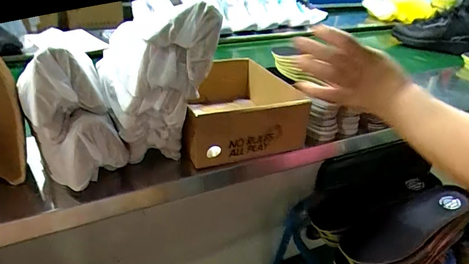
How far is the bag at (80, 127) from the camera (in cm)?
48.4
